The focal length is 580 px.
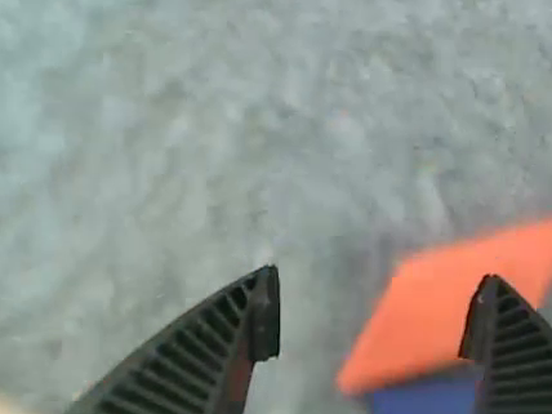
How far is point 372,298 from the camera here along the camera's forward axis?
0.506 ft

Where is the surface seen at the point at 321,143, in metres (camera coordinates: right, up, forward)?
(0.013, 0.017, 0.159)

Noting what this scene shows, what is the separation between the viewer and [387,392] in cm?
14.6

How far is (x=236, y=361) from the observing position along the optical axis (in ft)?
0.335

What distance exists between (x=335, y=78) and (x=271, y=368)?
0.263 feet

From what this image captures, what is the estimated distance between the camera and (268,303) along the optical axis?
0.370ft

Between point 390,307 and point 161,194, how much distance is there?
0.067m

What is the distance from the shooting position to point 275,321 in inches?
4.58

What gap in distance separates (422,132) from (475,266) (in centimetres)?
3.9

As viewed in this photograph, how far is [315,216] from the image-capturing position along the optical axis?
0.515 feet

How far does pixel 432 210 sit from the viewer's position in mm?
156

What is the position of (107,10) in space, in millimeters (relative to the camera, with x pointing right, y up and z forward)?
(-46, 54, 163)

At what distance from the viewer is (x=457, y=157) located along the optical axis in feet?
0.518

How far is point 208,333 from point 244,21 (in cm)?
9.5

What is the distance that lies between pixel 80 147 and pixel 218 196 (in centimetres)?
3.9

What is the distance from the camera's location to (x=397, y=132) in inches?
6.25

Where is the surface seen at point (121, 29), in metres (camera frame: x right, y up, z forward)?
(-0.042, 0.049, 0.163)
